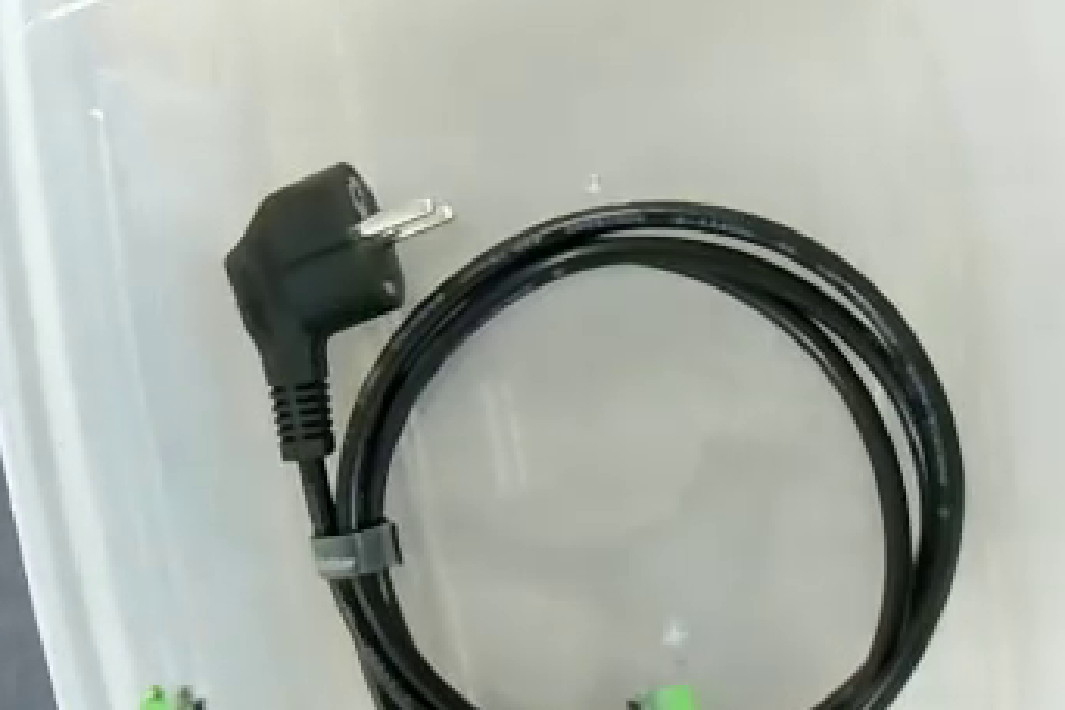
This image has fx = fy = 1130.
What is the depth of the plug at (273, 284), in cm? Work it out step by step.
True size ≈ 3.3 cm
Opposite edges: (225, 260), (352, 326)
Size in the image = √((352 - 225)² + (326 - 260)²) = 143 px
Depth = focal length × true size / size in the image = 1130 × 3.3 / 143 = 26.1 cm
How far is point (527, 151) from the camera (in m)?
0.275
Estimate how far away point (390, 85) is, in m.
0.279
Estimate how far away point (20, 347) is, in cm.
19.1
